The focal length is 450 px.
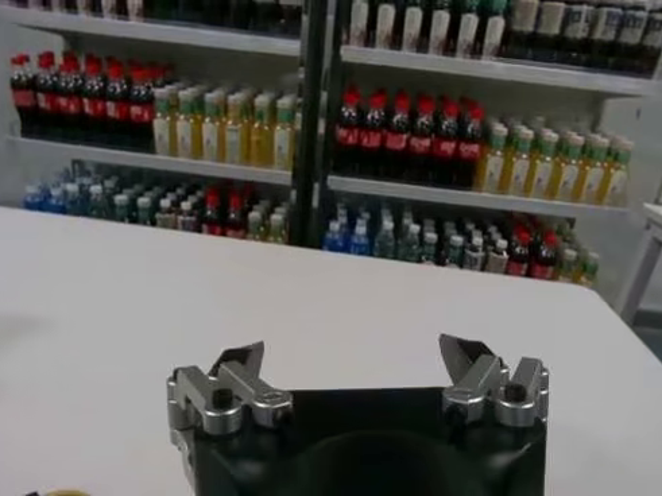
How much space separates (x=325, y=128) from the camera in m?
1.218

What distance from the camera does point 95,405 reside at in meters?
0.350

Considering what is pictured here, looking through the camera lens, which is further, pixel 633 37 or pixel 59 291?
pixel 633 37

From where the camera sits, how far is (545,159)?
1.251 m

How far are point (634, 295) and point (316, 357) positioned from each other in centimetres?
110.5

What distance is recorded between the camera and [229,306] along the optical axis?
0.497 metres

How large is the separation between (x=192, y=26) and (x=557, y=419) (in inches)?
50.56

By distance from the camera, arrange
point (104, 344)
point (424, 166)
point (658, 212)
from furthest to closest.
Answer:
point (424, 166) → point (658, 212) → point (104, 344)

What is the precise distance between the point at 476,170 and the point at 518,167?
4.54 inches

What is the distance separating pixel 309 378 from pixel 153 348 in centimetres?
15.0

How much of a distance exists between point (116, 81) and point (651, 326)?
2.497m

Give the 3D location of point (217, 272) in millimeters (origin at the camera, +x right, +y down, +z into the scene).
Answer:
(-141, 31, 564)

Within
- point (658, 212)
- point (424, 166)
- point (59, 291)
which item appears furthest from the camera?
point (424, 166)

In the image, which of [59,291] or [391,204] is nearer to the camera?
[59,291]

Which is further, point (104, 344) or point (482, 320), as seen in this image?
point (482, 320)

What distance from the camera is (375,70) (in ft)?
4.793

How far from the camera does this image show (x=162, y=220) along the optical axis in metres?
1.409

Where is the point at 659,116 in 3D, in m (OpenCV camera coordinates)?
(0.892, -0.356, 1.180)

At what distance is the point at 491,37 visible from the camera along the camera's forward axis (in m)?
1.186

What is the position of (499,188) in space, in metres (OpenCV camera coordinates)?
(0.497, -0.176, 1.303)

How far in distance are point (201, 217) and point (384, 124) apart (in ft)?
2.087

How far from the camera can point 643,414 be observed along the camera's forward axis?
0.392 metres

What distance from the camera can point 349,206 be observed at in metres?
1.552
